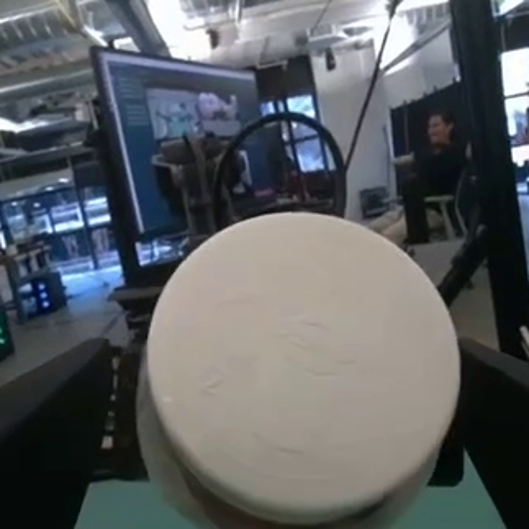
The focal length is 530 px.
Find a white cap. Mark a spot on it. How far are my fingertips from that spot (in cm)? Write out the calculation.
Where the fingertips would meet: pixel (279, 365), depth: about 11.0 cm
White cap: pixel (300, 374), depth: about 8.4 cm
Ahead = object depth - fingertip depth = 8.4 - 11.0 = -2.6 cm
Right of the fingertips: about 0.1 cm
Down from the fingertips: about -0.3 cm
Straight-line distance = sqrt(ahead^2 + right^2 + down^2) = sqrt((-2.6)^2 + 0.1^2 + (-0.3)^2) = 2.6 cm
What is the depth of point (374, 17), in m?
5.182
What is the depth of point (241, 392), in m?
0.083
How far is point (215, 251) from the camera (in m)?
0.092
